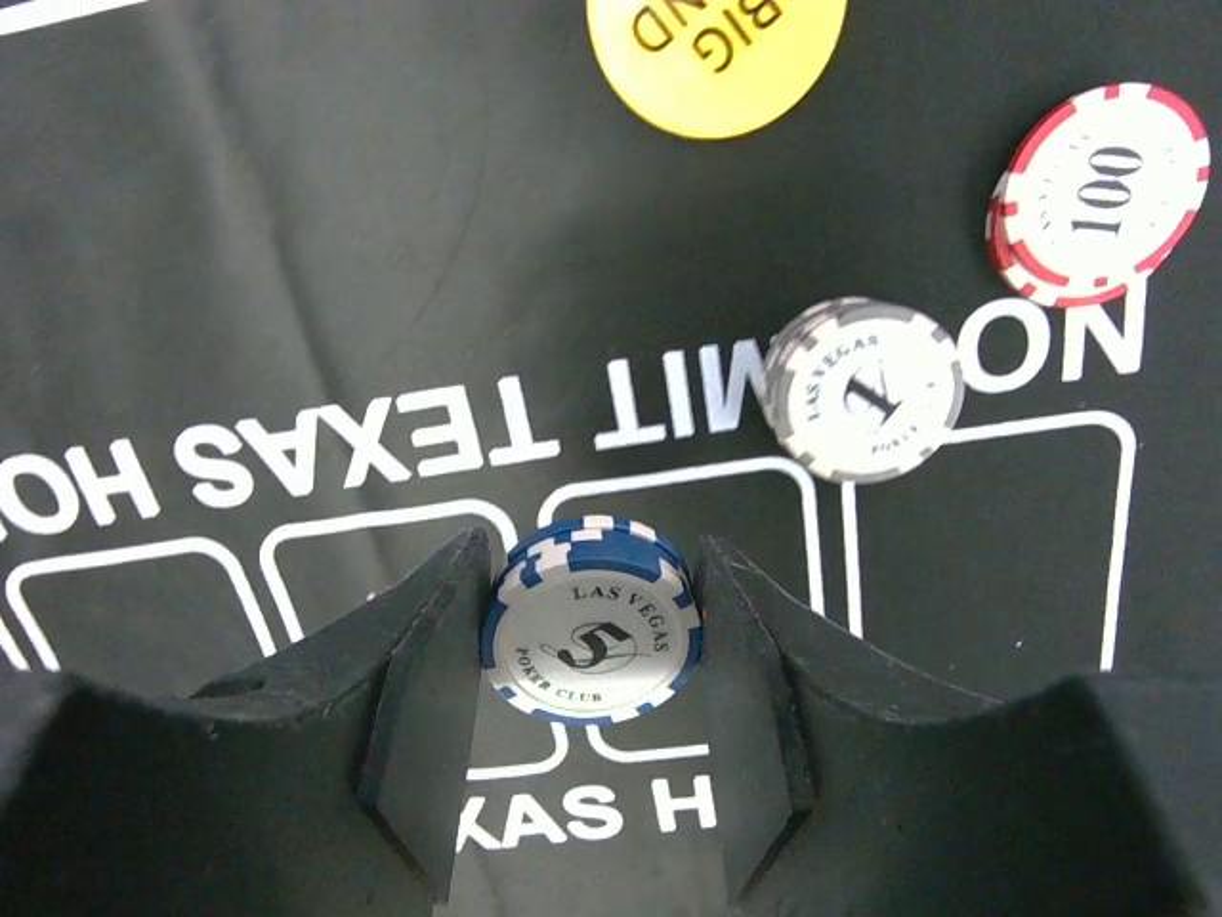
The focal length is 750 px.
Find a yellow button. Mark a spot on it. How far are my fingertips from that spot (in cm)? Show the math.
Where the fingertips would meet: at (592, 550), depth ≈ 14.9 cm
Yellow button: at (707, 67), depth ≈ 15.0 cm
Ahead = object depth − fingertip depth = 15.0 − 14.9 = 0.1 cm
Right of the fingertips ≈ 2.3 cm
Down from the fingertips ≈ -9.7 cm
Straight-line distance = √(ahead² + right² + down²) = √(0.1² + 2.3² + (-9.7)²) = 10.0 cm
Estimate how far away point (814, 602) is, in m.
0.20
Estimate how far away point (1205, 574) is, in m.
0.20
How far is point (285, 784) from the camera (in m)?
0.05
